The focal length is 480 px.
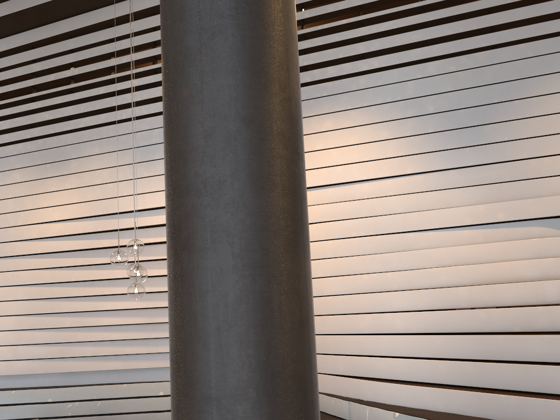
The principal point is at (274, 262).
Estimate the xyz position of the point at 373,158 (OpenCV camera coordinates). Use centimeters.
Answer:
(94, -99, 459)

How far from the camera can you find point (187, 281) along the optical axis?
1122 millimetres

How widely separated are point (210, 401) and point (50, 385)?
567 cm

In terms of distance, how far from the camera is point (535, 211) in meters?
4.05

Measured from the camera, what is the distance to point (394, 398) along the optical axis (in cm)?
371

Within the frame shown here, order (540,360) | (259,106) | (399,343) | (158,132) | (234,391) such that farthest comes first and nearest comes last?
(158,132), (399,343), (540,360), (259,106), (234,391)

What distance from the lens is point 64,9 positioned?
5.77m

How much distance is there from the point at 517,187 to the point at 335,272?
174cm

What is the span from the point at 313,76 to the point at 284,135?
4.01 metres

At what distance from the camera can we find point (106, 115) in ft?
18.4

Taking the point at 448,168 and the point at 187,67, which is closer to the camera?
the point at 187,67

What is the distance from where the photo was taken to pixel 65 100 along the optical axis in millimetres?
5811

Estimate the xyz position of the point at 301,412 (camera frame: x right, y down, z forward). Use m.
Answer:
(0.06, 0.35, 1.11)

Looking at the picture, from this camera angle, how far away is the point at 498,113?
4.28 m

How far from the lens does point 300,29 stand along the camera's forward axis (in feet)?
23.1

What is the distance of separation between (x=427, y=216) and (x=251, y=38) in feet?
11.5

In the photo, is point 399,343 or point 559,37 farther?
point 559,37

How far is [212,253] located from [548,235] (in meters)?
3.83

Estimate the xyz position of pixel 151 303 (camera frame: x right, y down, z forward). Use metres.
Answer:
(-1.45, 0.48, 5.67)

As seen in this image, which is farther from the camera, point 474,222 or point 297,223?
point 474,222

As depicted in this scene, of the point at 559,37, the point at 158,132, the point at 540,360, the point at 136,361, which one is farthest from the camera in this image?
the point at 136,361

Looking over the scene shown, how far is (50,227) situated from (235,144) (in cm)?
530

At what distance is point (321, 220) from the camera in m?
4.70
